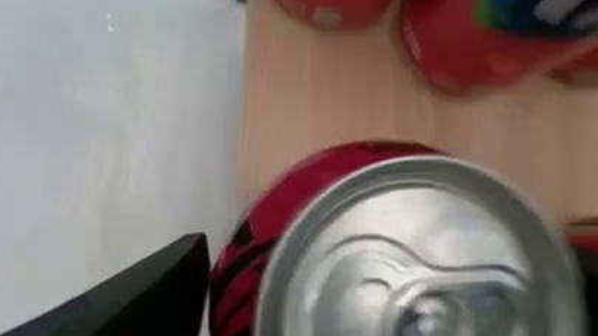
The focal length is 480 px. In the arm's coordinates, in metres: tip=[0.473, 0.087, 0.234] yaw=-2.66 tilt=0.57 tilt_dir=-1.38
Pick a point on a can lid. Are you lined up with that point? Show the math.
Can lid: at (415, 305)
Where the gripper would land: (367, 261)
Gap right in the picture: about -0.001 m
Gap up in the picture: about -0.007 m
Picture right, in the arm's axes = (cos(yaw), sin(yaw)) = (cos(-2.66), sin(-2.66)) = (-0.886, -0.463)
Picture up, in the arm's axes = (-sin(yaw), cos(yaw)) = (0.463, -0.886)
Move = gap right * picture right + gap up * picture up = -0.001 * (-0.886, -0.463) + (-0.007) * (0.463, -0.886) = (-0.002, 0.007) m
New position = tip + move = (0.473, 0.087) + (-0.002, 0.007) = (0.471, 0.094) m
Length of the move = sqrt((-0.002)^2 + 0.007^2) = 0.007 m
Lined up (within 0.02 m)? 0.007 < 0.02, so yes
